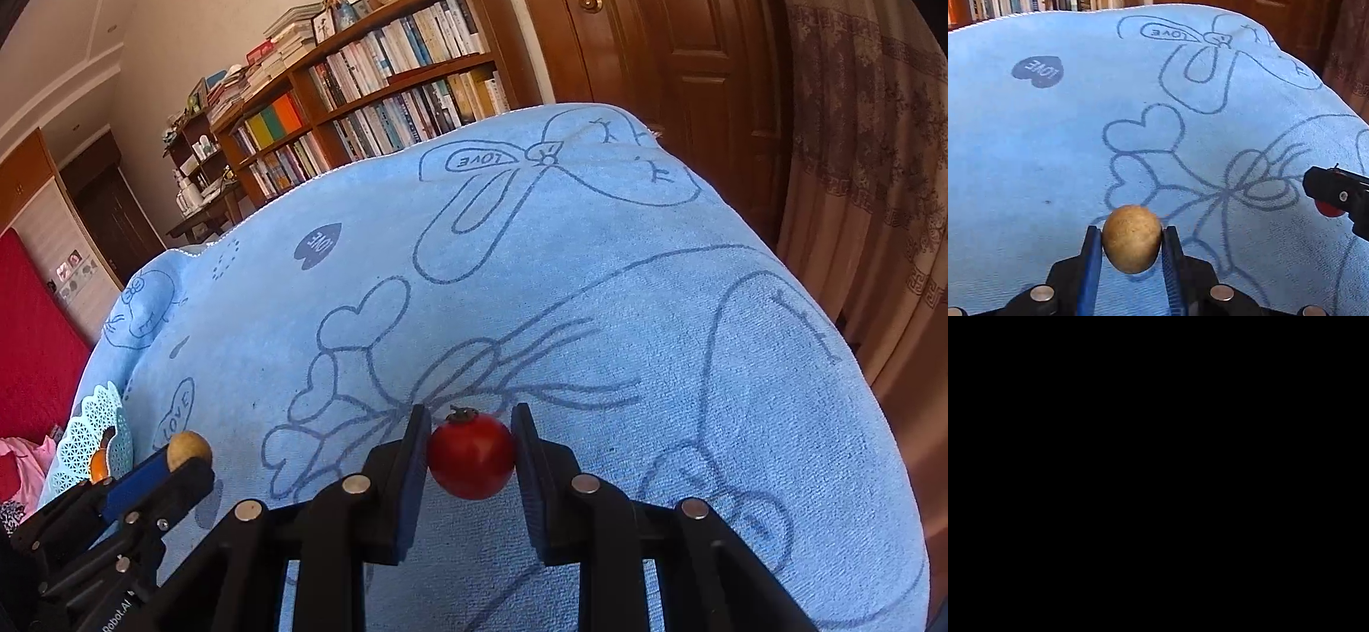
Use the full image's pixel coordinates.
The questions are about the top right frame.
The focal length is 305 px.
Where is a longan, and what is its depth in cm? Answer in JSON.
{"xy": [1131, 239], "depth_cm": 11.0}
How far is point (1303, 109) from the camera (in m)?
0.294
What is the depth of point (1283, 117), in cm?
28.3
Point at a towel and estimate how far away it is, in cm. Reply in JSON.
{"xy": [1014, 152], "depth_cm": 24.0}
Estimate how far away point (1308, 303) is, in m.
0.148
